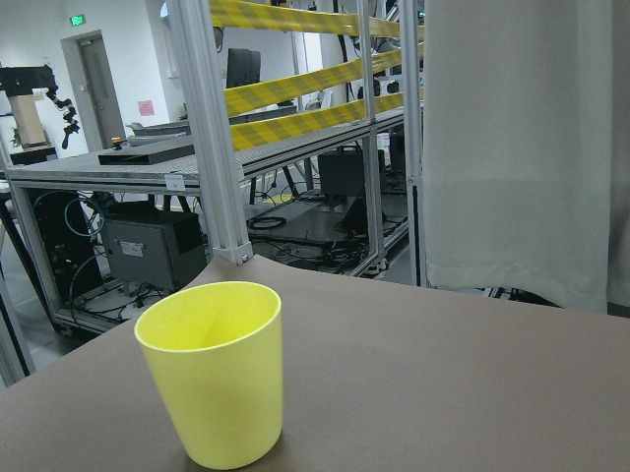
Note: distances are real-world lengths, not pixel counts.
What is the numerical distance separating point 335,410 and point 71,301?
2278 mm

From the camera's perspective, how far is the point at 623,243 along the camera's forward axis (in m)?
0.804

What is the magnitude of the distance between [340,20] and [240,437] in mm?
2111

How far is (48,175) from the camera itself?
1.813 meters

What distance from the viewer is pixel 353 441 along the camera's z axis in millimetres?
269

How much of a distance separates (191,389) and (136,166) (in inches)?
62.66

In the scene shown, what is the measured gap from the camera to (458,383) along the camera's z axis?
309 millimetres

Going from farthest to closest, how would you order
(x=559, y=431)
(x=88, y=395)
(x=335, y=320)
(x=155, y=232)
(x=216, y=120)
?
1. (x=155, y=232)
2. (x=216, y=120)
3. (x=335, y=320)
4. (x=88, y=395)
5. (x=559, y=431)

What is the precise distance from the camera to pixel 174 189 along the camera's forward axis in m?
1.435

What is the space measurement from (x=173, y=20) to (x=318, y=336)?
0.333 meters

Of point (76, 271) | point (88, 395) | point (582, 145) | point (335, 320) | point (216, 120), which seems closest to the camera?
point (88, 395)

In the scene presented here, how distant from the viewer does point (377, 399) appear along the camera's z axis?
301mm

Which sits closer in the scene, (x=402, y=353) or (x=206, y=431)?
(x=206, y=431)

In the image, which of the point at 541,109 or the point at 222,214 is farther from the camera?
the point at 541,109

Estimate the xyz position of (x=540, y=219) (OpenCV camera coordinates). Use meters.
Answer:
(0.439, -0.035, 0.889)

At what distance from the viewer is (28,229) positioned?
6.754 feet

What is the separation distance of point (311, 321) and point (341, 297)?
49mm

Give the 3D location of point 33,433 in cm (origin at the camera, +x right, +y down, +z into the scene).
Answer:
(-18.9, 13.2, 30.6)

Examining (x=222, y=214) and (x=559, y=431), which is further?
(x=222, y=214)

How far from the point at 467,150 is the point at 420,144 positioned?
11.8cm

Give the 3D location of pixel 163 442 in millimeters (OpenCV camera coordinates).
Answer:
(-94, 128, 284)

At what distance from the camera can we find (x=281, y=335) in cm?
24.8

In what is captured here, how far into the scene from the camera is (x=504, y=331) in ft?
1.183
